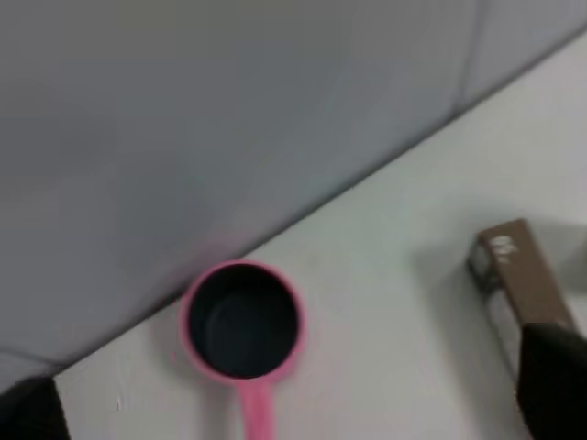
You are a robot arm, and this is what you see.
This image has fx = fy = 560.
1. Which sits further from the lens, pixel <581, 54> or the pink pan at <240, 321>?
pixel <581, 54>
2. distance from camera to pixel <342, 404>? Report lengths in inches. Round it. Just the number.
17
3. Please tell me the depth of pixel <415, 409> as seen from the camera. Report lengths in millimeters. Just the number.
415
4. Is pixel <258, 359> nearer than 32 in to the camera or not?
Yes.
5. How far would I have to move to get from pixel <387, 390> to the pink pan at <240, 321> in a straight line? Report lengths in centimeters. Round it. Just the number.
13
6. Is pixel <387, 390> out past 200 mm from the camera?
Yes.
